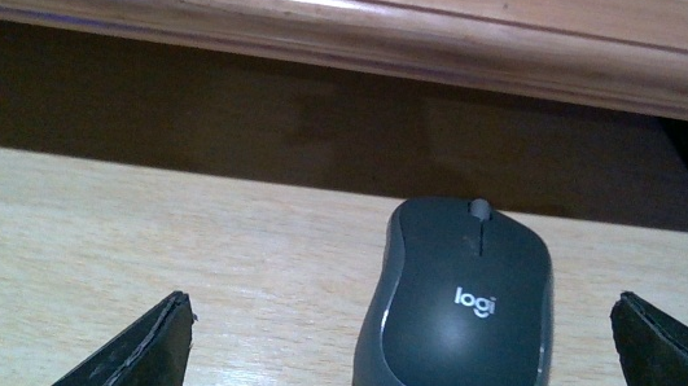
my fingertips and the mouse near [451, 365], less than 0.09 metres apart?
Yes.
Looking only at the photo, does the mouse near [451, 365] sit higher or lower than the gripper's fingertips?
Lower.
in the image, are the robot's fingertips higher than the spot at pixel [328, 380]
Yes.
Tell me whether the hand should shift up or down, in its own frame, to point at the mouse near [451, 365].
Down.
